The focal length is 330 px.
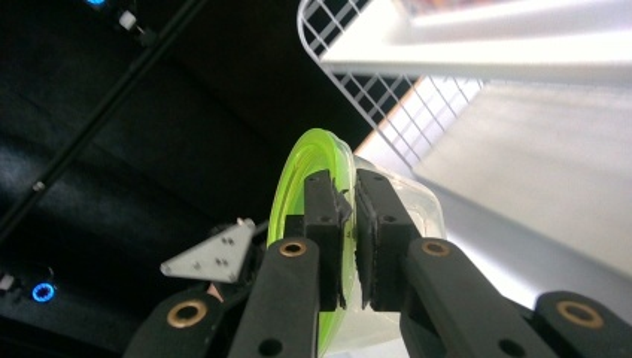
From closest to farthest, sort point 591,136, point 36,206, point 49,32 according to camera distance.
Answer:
point 591,136
point 49,32
point 36,206

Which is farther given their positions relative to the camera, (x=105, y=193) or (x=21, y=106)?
(x=105, y=193)

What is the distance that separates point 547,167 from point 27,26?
4.173ft

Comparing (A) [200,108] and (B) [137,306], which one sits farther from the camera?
(B) [137,306]

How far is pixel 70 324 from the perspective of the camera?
4.041 feet

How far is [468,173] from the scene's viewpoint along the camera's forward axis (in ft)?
1.160

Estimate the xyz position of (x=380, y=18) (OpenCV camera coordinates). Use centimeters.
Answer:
(5.7, -14.0, 28.2)

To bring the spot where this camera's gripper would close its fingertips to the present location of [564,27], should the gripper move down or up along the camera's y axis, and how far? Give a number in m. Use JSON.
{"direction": "up", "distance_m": 0.069}

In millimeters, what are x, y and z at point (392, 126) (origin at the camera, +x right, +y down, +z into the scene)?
(126, -86, 529)

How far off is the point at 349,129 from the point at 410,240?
136.0 centimetres

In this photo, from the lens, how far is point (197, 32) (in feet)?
3.510

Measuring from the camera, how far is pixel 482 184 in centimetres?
33.5

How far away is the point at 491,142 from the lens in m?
0.357

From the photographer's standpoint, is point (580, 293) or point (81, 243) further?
point (81, 243)

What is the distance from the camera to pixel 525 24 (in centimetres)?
14.8

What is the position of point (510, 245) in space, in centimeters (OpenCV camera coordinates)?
(17.8, 6.1, 29.4)

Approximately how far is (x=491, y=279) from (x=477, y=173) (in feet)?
0.368

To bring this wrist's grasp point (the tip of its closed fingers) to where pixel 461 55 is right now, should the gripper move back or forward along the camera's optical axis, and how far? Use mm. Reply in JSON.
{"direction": "forward", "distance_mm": 54}

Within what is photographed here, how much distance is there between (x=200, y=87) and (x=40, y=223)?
27.69 inches

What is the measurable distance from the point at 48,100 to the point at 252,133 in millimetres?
637

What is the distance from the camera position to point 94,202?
1105mm

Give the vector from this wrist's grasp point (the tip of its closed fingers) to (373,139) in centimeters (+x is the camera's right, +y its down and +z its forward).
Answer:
(8.9, -7.3, 43.9)

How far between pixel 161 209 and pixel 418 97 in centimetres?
102.3

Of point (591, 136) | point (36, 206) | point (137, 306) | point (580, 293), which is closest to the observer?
point (580, 293)

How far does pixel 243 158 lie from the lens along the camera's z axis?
1.266 meters

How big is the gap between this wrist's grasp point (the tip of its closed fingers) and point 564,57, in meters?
0.101

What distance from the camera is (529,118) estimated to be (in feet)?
1.117
